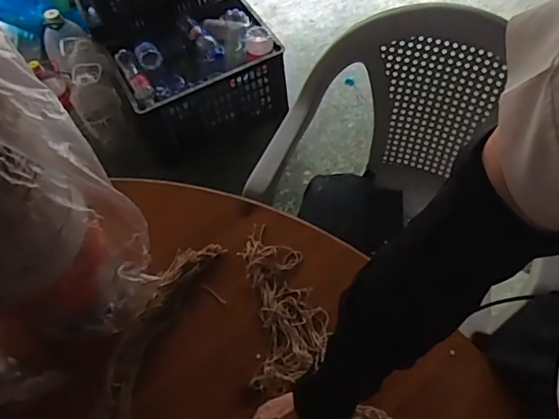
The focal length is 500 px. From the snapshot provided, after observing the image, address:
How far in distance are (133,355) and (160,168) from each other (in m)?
1.290

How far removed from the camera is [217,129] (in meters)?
1.700

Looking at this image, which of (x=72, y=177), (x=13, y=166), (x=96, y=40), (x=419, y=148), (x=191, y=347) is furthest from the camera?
(x=96, y=40)

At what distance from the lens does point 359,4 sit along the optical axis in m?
2.052

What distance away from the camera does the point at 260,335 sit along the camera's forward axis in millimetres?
624

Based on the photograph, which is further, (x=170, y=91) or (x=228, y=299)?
(x=170, y=91)

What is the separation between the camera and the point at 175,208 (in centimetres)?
72.2

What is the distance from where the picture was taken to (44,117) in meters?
0.426

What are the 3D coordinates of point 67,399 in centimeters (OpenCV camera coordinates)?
(-23.5, 21.0, 57.9)

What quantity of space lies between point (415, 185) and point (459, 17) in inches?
15.33

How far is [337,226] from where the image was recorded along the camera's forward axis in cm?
113.1

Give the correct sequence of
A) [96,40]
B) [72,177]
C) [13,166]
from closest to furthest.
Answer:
1. [13,166]
2. [72,177]
3. [96,40]

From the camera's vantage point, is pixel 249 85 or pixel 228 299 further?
pixel 249 85

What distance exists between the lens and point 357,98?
1792 mm

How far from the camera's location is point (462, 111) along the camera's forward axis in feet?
3.243

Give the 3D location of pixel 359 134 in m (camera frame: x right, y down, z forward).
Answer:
(0.275, -0.257, 1.703)

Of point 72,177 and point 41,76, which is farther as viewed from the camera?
point 41,76

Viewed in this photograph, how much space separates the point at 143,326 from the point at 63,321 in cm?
9.1

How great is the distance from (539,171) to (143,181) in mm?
589

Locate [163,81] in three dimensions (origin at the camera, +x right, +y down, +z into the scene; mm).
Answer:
(-349, -385, 1504)

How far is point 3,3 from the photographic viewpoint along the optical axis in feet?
5.790

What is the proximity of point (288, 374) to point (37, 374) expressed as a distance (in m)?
0.281

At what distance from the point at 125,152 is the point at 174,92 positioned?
0.359 m
